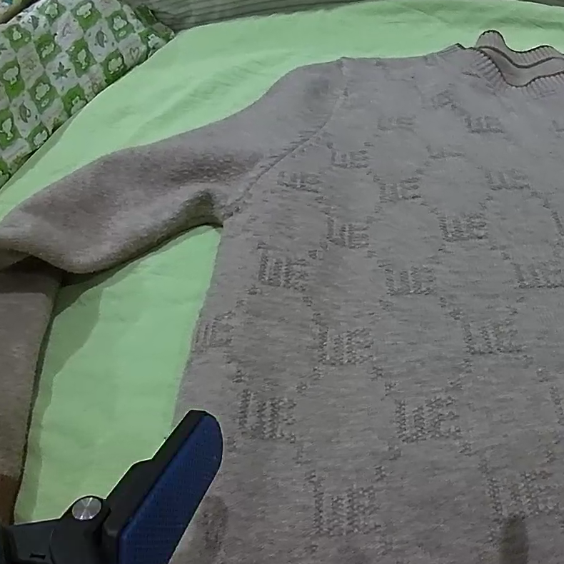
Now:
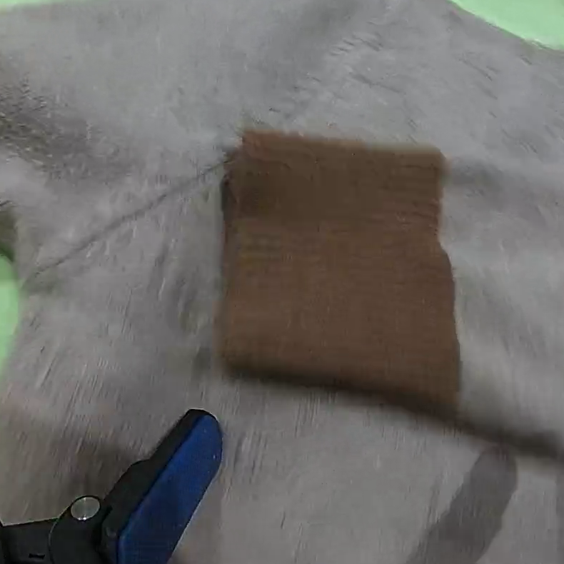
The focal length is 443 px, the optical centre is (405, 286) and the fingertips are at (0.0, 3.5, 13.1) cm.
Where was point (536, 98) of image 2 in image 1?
[444, 78]
